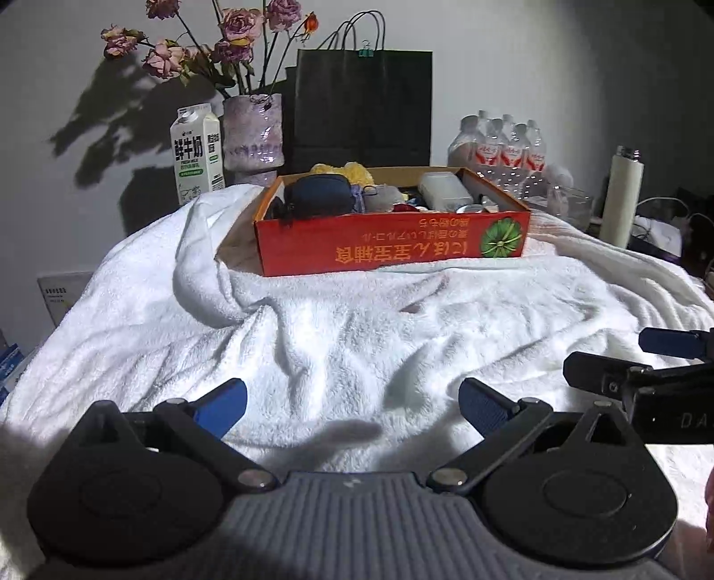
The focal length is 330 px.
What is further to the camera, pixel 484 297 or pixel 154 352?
pixel 484 297

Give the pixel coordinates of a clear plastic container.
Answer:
(444,189)

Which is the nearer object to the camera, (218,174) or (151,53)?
(151,53)

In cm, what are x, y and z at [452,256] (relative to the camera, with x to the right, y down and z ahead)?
(11.3, -4.8, 37.4)

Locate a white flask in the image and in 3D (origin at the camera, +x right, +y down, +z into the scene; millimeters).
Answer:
(620, 196), at (479, -184, 438)

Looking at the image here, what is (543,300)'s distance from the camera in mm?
312

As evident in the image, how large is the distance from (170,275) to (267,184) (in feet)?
1.021

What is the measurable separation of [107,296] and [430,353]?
0.322 m

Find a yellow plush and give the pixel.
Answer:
(352, 171)

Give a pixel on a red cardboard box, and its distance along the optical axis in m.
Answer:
(392, 247), 0.360 m

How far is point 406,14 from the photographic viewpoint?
0.497 metres

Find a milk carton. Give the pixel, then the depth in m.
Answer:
[196, 151], 0.488 m

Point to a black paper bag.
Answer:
(363, 107)

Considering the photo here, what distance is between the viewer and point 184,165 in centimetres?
49.8

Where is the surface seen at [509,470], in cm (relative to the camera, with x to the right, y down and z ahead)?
(3.3, 3.6, 5.8)

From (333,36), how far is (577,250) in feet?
1.979

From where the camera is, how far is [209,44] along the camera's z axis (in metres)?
0.502

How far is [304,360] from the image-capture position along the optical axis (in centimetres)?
23.0

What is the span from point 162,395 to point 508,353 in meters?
0.251

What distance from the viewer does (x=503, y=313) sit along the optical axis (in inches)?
10.86

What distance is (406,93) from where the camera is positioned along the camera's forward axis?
505mm

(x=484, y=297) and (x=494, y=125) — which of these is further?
(x=494, y=125)

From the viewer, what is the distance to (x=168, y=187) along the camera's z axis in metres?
0.673
